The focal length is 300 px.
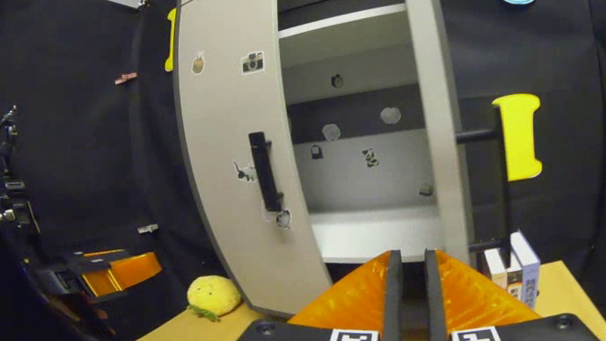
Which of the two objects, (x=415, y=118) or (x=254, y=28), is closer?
(x=254, y=28)

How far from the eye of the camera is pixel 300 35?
0.49 metres

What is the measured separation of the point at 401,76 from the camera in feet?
2.09

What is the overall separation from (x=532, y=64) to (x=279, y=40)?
0.75m

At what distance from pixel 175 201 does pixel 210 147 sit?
2.476 ft

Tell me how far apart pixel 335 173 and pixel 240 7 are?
51.5cm

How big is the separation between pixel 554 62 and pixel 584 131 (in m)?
0.29

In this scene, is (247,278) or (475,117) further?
(475,117)

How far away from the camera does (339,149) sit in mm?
756

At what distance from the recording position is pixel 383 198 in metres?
0.74

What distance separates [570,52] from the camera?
54.3cm

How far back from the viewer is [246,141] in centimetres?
50.2

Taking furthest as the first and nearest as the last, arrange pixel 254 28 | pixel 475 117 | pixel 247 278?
pixel 475 117 > pixel 247 278 > pixel 254 28

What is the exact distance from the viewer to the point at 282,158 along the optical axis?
48.7 centimetres

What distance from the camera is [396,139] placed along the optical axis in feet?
2.24

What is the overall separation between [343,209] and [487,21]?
783 mm

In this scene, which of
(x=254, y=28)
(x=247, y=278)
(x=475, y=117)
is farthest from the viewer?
(x=475, y=117)

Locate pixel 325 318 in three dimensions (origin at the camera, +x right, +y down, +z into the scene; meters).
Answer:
(0.002, 0.055, 0.085)

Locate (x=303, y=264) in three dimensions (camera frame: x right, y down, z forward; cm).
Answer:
(-1.1, 20.2, 53.5)

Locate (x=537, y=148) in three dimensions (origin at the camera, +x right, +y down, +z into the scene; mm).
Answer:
(701, -52, 675)

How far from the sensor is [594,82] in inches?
20.91

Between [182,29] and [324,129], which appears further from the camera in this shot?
[324,129]

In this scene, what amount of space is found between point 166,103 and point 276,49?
2.709 ft
